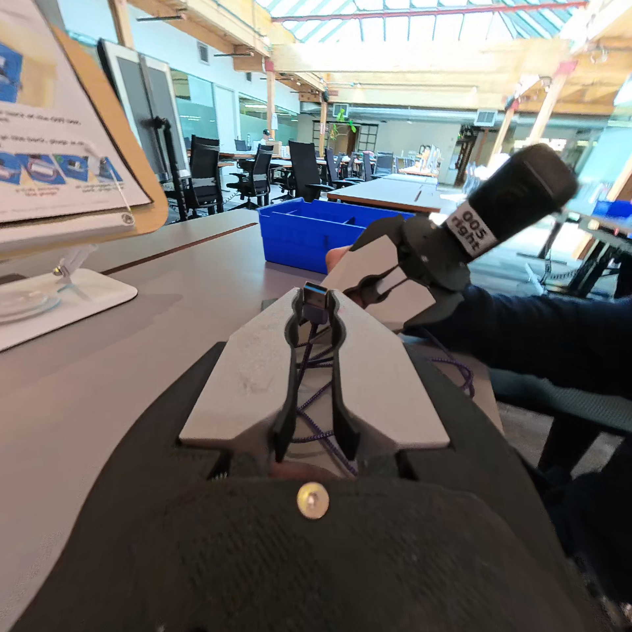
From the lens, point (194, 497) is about 5.0 centimeters away.
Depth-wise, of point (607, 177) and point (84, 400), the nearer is point (84, 400).
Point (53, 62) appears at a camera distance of 28.9 centimeters.
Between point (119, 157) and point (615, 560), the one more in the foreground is point (615, 560).
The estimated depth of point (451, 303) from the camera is 20.6 centimeters.
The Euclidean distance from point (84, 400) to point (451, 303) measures 32.1 centimeters.
